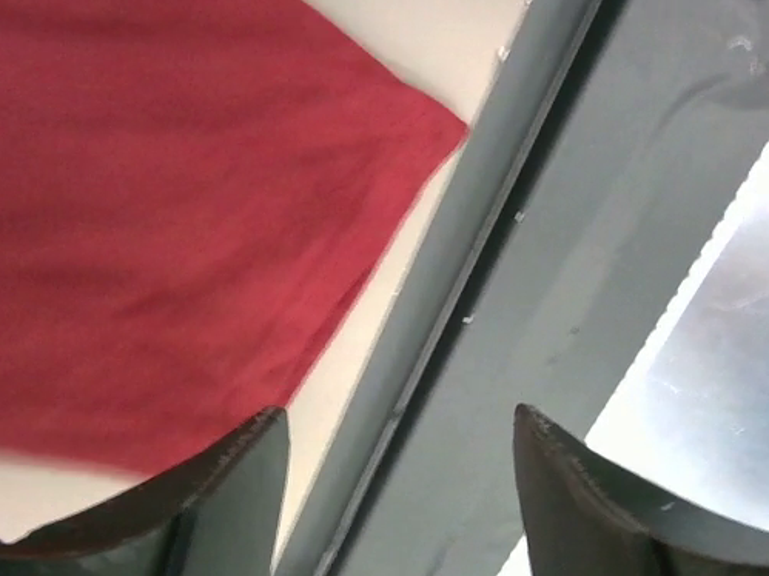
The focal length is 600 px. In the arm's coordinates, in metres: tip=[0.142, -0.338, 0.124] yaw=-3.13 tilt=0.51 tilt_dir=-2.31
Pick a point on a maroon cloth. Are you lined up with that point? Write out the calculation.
Maroon cloth: pixel (124, 202)
Spot straight below the gripper: (303, 268)
Gap right in the image ≈ -0.059 m
Gap up in the image ≈ 0.035 m
Image right, in the arm's axes = (cos(yaw), sin(yaw)) = (cos(-3.13), sin(-3.13)) = (-1.000, -0.012)
Image up, in the arm's axes = (-sin(yaw), cos(yaw)) = (0.012, -1.000)
Move = gap right * image right + gap up * image up = -0.059 * (-1.000, -0.012) + 0.035 * (0.012, -1.000) = (0.059, -0.034) m
Target = tip + move = (0.142, -0.338) + (0.059, -0.034) = (0.201, -0.372) m
Length of the move = sqrt(0.059^2 + (-0.034)^2) = 0.068 m
Lined up (within 0.02 m)? 0.068 >= 0.02, so no
